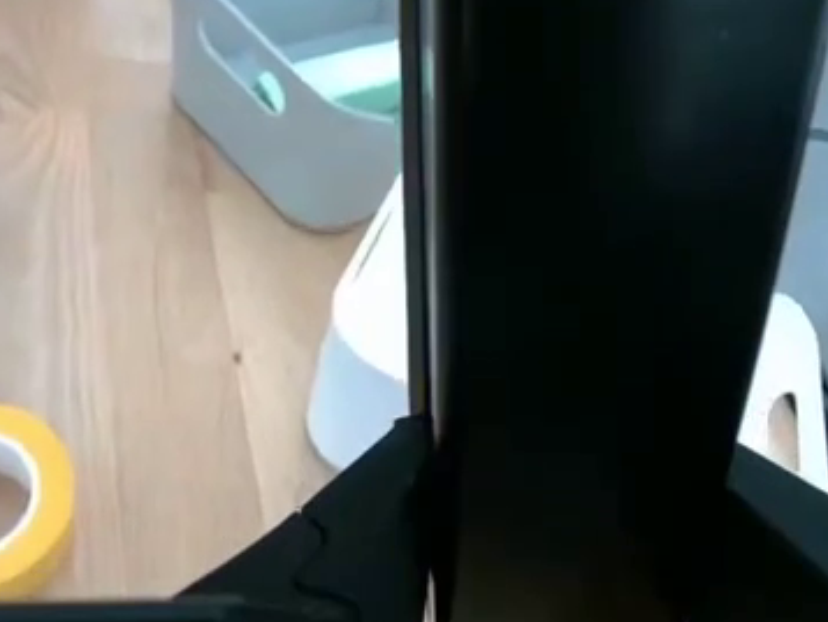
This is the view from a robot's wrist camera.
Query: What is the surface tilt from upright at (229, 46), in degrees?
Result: 8
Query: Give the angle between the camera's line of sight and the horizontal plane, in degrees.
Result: 47
